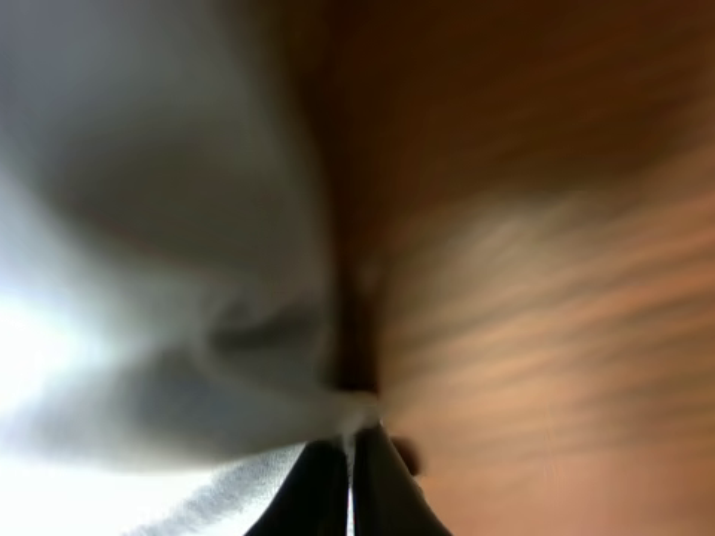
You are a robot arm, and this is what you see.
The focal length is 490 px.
(1) how far the surface at 380,395 from the surface at 525,286
Solution: Looks like 34 millimetres.
(2) Tell me by how much the surface at 587,365 is farther from the camera than the surface at 455,57.
Solution: Roughly 31 millimetres farther from the camera.
(3) Is the camera closer to the surface at 525,286 than to the surface at 221,432? True or false?
Solution: True
(4) What's the depth of the surface at 563,344 in this frame?
Solution: It's about 76 millimetres away.
(5) the surface at 380,395 further than 67 millimetres from cam
True or false?
Solution: True
(6) How far is the surface at 671,311 from me, looking through this camera?
Solution: Looks like 70 millimetres.
